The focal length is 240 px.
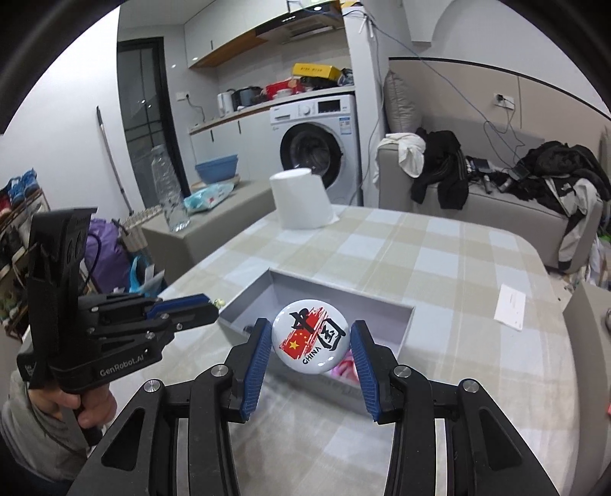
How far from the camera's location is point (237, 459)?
0.153 meters

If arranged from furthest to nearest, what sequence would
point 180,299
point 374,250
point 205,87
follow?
point 205,87, point 374,250, point 180,299

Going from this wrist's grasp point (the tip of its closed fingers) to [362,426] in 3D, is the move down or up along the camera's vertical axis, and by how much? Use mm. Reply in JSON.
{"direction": "down", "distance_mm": 112}

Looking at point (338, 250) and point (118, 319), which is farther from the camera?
point (338, 250)

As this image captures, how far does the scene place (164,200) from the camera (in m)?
0.468

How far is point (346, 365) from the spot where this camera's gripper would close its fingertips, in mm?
103

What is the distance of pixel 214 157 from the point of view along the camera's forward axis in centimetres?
193.4

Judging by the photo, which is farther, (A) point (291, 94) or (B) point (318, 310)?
(A) point (291, 94)

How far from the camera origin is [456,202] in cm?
92.8

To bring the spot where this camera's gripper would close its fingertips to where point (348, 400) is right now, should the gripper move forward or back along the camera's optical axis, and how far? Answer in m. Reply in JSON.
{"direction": "forward", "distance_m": 0.046}

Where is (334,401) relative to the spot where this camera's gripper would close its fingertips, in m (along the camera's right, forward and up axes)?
(0.019, 0.062, -0.090)

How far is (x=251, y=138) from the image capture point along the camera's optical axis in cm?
162.7

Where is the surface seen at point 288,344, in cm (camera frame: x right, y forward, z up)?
(-1.2, 11.5, -4.1)

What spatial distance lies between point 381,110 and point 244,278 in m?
1.289

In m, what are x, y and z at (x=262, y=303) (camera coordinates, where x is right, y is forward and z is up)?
(-0.064, 0.295, -0.049)

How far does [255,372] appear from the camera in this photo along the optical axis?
8.2 centimetres

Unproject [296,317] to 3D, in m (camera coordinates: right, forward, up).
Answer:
(-0.009, 0.124, -0.028)

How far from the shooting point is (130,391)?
20.6cm

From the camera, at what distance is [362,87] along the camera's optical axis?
1.035 m

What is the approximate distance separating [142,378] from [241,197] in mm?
544

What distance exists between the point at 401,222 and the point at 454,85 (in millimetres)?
1496

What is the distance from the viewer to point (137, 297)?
16.3cm

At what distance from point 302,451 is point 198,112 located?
2746mm

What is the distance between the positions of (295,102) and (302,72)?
236 mm

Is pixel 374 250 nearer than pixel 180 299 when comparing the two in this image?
No

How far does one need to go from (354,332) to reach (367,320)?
0.478ft

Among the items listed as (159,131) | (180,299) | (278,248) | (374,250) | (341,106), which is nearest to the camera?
(180,299)
